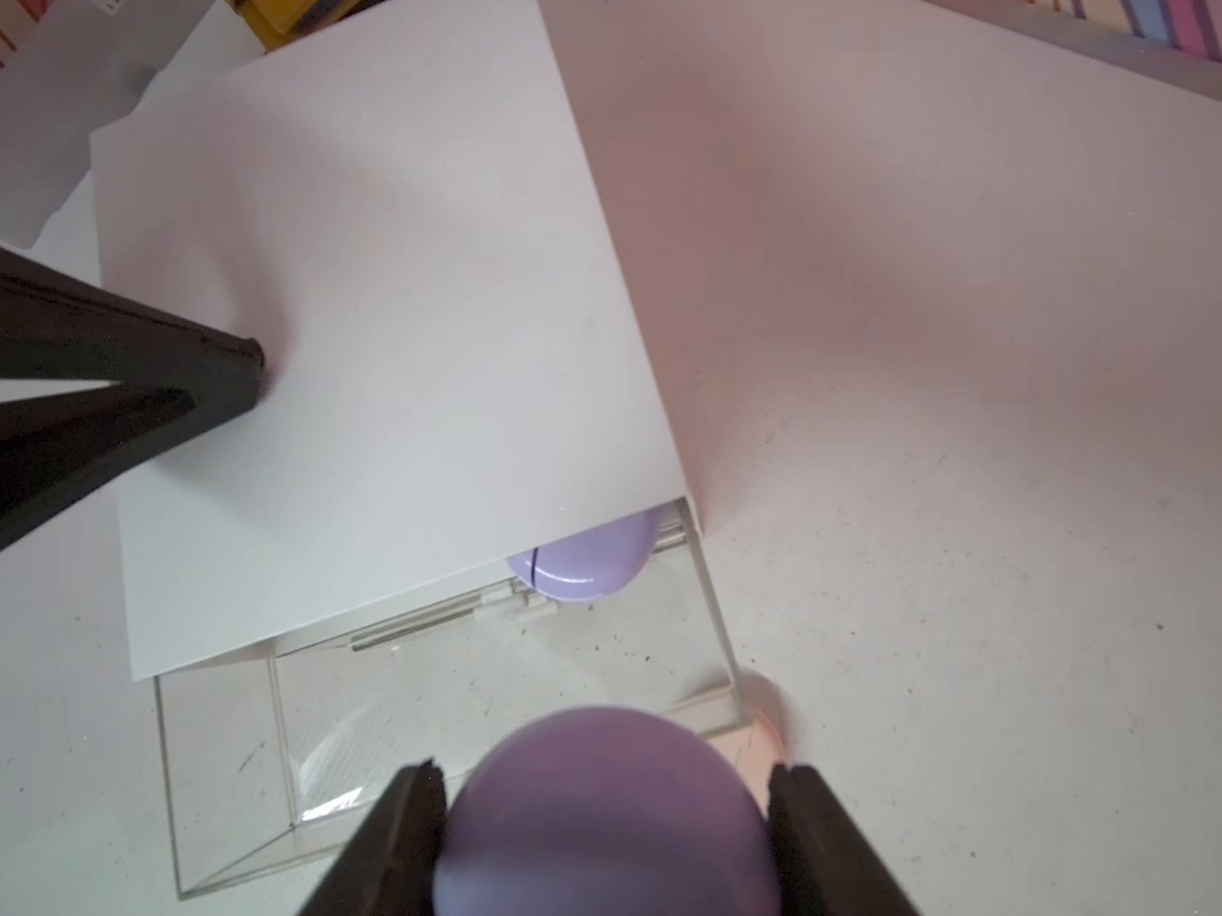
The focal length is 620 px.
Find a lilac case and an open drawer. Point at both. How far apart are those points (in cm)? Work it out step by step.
Lilac case: pixel (604, 866), depth ≈ 7.9 cm
Open drawer: pixel (435, 694), depth ≈ 29.5 cm
Gap in the image plane ≈ 10.4 cm
Depth gap = 29.5 - 7.9 = 21.6 cm
Straight-line distance = sqrt(gap in the image plane^2 + depth gap^2) = sqrt(10.4^2 + 21.6^2) = 24.0 cm
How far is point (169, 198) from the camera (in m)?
0.197
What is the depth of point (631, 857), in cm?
7.9
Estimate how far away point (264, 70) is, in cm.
20.1
